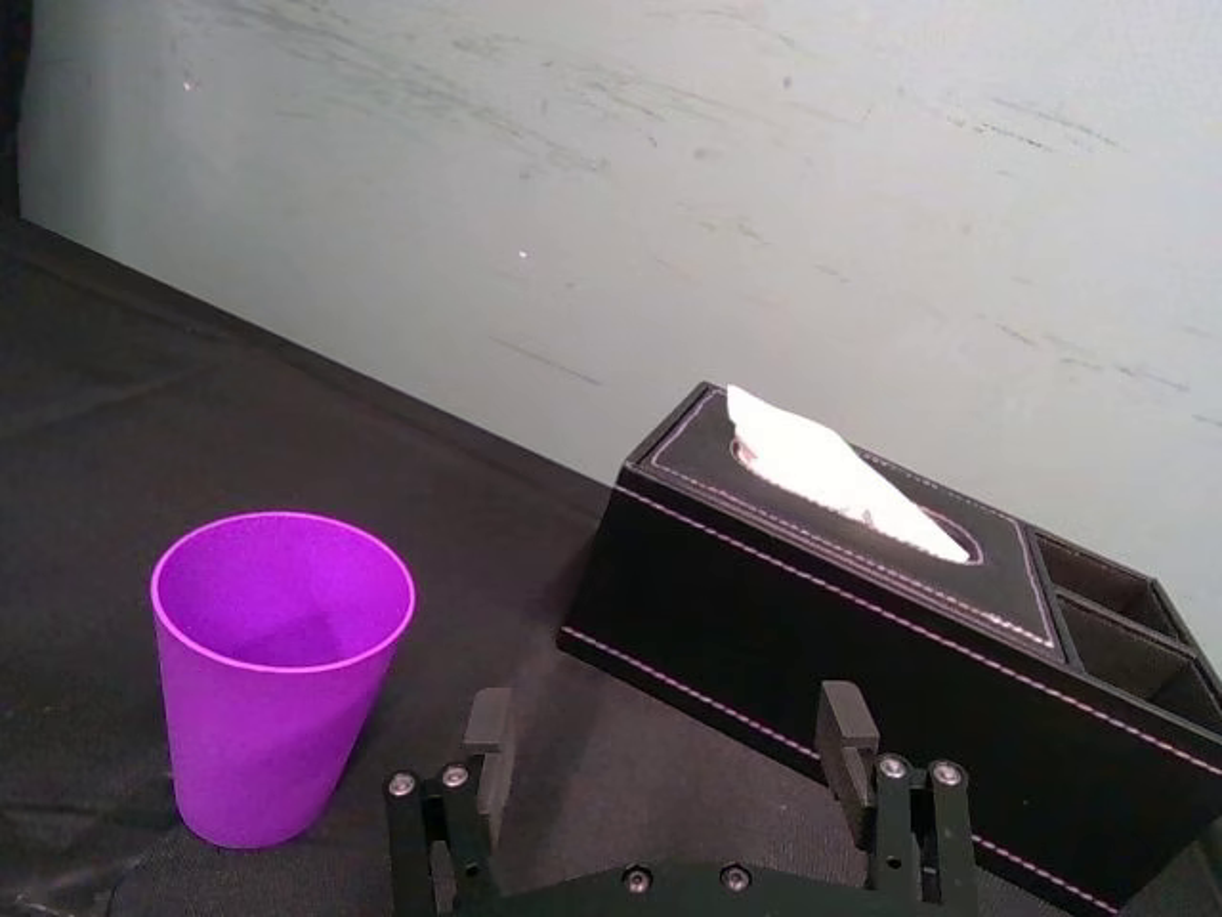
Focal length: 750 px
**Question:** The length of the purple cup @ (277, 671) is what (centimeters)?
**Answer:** Around 9.3 cm long.

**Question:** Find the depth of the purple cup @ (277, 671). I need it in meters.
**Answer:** I'd say 0.170 m.

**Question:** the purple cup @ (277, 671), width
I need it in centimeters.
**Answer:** Looks like 5.5 cm.

